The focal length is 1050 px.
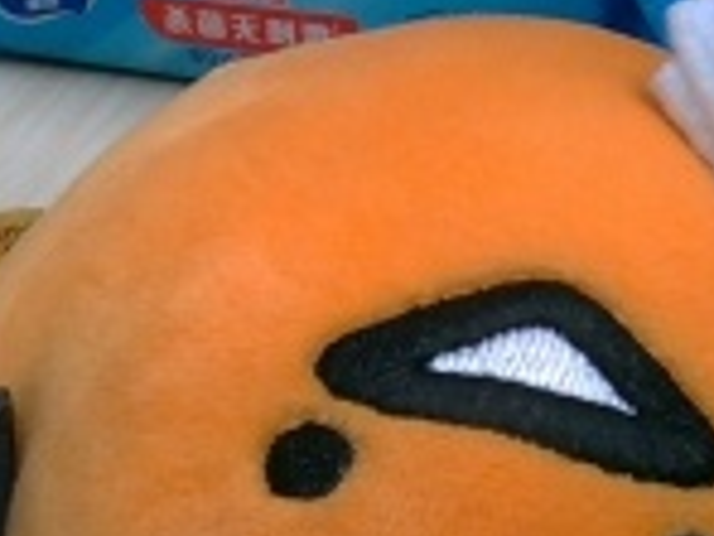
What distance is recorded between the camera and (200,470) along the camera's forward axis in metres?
0.08

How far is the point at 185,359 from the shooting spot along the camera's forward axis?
0.08 metres

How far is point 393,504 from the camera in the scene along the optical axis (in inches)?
2.97

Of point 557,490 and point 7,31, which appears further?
point 7,31

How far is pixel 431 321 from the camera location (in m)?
0.08

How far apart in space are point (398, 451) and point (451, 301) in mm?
13

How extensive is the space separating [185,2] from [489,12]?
0.08 meters

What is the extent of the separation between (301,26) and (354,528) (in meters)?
0.22

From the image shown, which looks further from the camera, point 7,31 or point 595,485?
point 7,31

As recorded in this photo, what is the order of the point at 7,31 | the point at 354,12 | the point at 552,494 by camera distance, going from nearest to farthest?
the point at 552,494 → the point at 354,12 → the point at 7,31

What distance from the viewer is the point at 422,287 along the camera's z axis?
8.3 centimetres

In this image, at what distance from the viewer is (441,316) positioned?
82mm

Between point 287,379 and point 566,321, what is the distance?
0.073 feet

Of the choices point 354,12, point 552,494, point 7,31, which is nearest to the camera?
point 552,494

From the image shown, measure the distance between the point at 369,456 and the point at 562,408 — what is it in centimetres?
1.5

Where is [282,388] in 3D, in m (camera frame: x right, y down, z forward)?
(-0.006, 0.009, 0.080)

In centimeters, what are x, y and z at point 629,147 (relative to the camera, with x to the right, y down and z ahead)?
(2.3, -1.0, 9.2)

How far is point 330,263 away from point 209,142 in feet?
0.06

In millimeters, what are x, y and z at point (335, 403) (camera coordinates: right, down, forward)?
(-2, 10, 80)

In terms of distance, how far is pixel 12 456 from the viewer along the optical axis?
8.6 cm

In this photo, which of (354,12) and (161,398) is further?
(354,12)

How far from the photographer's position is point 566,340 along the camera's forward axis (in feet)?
0.27

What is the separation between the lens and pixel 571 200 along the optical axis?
0.09m
